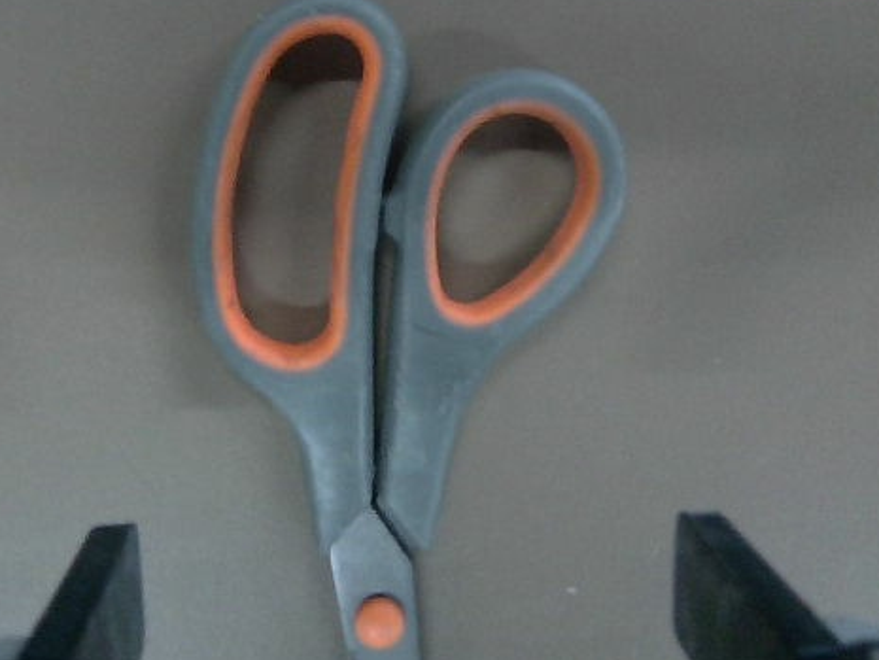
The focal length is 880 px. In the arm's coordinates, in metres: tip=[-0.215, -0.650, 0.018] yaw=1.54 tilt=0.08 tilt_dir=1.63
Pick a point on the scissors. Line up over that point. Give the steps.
Scissors: pixel (377, 481)
Spot straight below the gripper: (391, 503)
Error right in the picture ≈ -0.003 m
Error up in the picture ≈ 0.003 m
Picture right, in the arm's axes = (cos(yaw), sin(yaw)) = (cos(1.54), sin(1.54)) = (0.031, 1.000)
Picture up, in the arm's axes = (-sin(yaw), cos(yaw)) = (-1.000, 0.031)
Move = error right * picture right + error up * picture up = -0.003 * (0.031, 1.000) + 0.003 * (-1.000, 0.031) = (-0.003, -0.003) m
New position = tip + move = (-0.215, -0.650) + (-0.003, -0.003) = (-0.218, -0.653) m
Length of the move = sqrt((-0.003)^2 + (-0.003)^2) = 0.004 m
Lined up already (within 0.02 m)? 0.004 < 0.02, so yes
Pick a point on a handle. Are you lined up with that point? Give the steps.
Handle: pixel (318, 377)
Spot straight below the gripper: (391, 503)
Error right in the picture ≈ -0.015 m
Error up in the picture ≈ 0.027 m
Picture right, in the arm's axes = (cos(yaw), sin(yaw)) = (cos(1.54), sin(1.54)) = (0.031, 1.000)
Picture up, in the arm's axes = (-sin(yaw), cos(yaw)) = (-1.000, 0.031)
Move = error right * picture right + error up * picture up = -0.015 * (0.031, 1.000) + 0.027 * (-1.000, 0.031) = (-0.027, -0.014) m
New position = tip + move = (-0.215, -0.650) + (-0.027, -0.014) = (-0.242, -0.664) m
Length of the move = sqrt((-0.027)^2 + (-0.014)^2) = 0.030 m
Lined up (within 0.02 m)? 0.030 >= 0.02, so no
